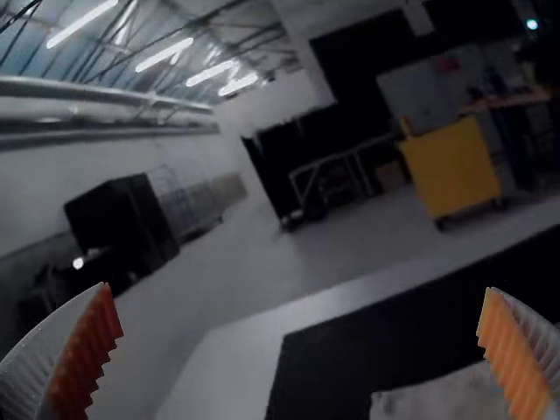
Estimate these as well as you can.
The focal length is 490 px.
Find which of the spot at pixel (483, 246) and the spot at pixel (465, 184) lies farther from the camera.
The spot at pixel (465, 184).

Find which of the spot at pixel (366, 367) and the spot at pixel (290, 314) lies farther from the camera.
The spot at pixel (290, 314).

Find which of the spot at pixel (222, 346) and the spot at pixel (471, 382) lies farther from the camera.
The spot at pixel (222, 346).

